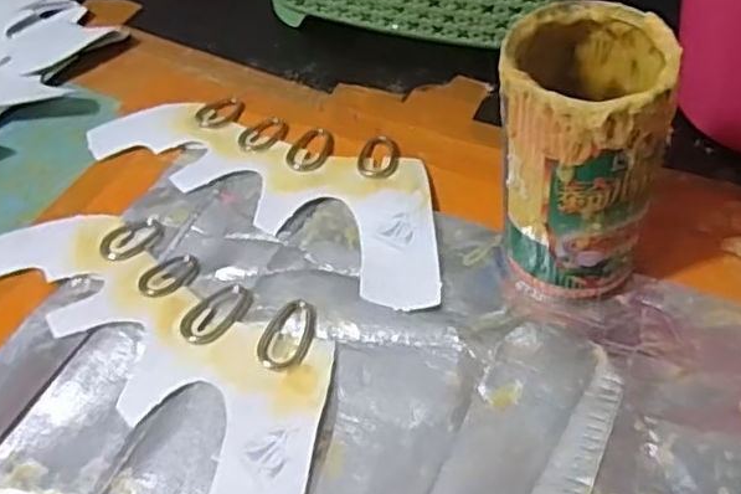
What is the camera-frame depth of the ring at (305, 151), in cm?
40.8
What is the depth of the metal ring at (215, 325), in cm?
33.6
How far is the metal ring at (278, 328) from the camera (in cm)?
32.6
